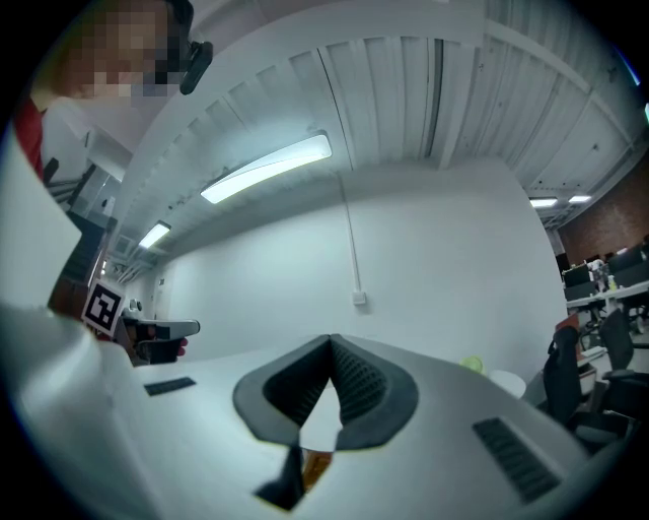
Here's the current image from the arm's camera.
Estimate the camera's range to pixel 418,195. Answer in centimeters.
119.8 centimeters
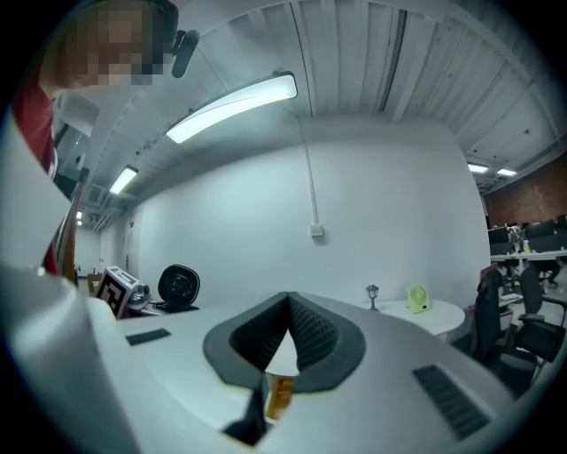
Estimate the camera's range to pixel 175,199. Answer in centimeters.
157.3 centimeters
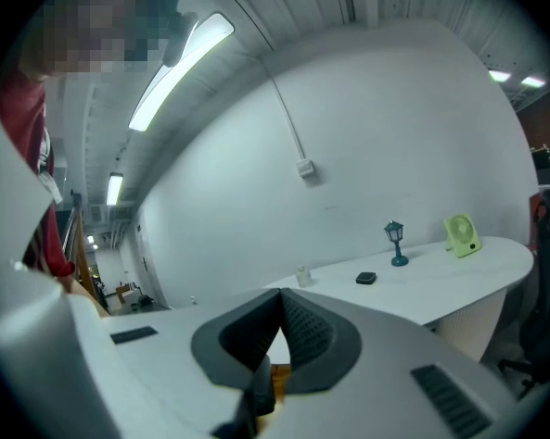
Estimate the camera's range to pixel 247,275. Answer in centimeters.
108.8 centimeters
